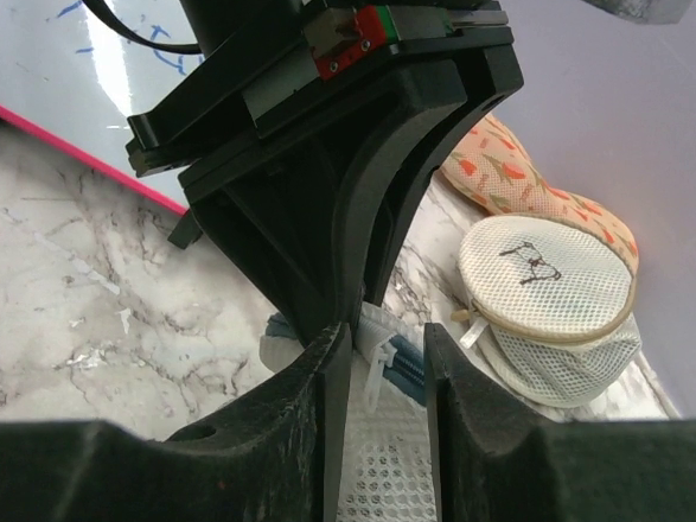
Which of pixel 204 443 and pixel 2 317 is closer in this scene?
pixel 204 443

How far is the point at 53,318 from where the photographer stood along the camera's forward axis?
31.4 centimetres

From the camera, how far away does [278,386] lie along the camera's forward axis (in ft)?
0.32

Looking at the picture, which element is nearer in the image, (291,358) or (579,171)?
(291,358)

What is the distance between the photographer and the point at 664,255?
578 millimetres

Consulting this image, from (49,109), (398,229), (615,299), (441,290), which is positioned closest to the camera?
(398,229)

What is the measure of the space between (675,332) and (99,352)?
1.927 ft

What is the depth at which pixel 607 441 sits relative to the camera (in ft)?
0.10

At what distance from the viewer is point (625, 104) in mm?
626

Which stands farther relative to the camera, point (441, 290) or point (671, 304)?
point (671, 304)

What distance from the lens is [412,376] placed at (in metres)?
0.16

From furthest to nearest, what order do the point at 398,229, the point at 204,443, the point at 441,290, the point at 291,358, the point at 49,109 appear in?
the point at 441,290, the point at 49,109, the point at 291,358, the point at 398,229, the point at 204,443

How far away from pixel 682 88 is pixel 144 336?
0.62 metres

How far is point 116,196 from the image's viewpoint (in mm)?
386

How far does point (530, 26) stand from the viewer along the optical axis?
2.505 ft

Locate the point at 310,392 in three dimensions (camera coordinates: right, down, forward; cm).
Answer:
(-0.7, 2.4, 9.5)

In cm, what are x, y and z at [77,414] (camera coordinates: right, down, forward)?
(-14.2, 8.2, 28.8)

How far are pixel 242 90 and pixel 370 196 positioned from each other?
41mm

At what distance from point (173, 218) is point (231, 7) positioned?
0.934 feet

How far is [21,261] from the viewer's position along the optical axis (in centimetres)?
32.7

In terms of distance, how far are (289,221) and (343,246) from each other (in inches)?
1.04

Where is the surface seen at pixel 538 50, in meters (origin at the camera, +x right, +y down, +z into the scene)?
(0.288, -0.319, 0.750)

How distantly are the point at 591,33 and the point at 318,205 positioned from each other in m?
0.69
